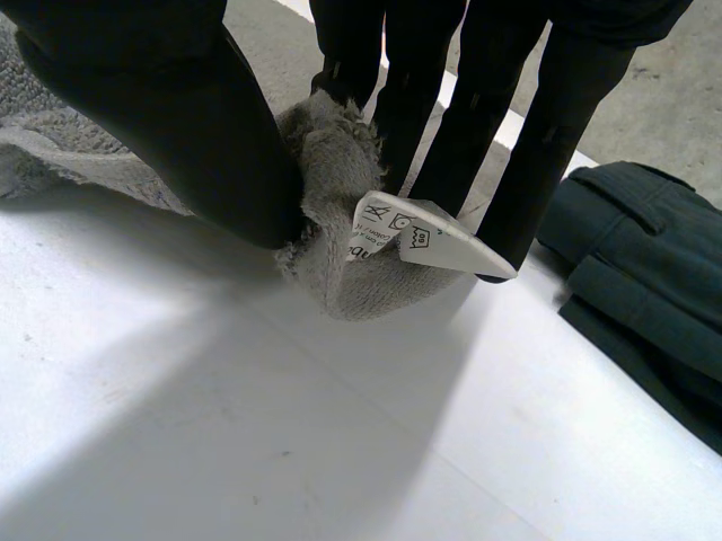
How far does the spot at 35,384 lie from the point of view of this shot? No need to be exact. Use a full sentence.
The camera depth at the spot at 35,384 is 0.11 m.

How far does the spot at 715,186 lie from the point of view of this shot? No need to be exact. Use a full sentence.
The camera depth at the spot at 715,186 is 0.52 m.

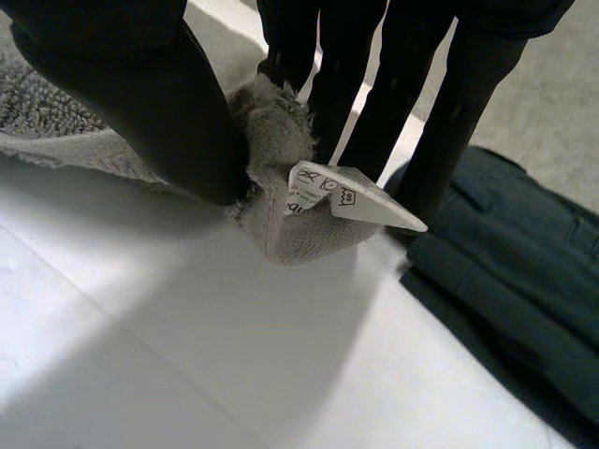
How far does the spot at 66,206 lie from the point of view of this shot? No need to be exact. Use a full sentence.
The camera depth at the spot at 66,206 is 0.15 m.

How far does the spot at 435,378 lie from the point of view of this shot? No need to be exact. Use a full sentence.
The camera depth at the spot at 435,378 is 0.17 m.

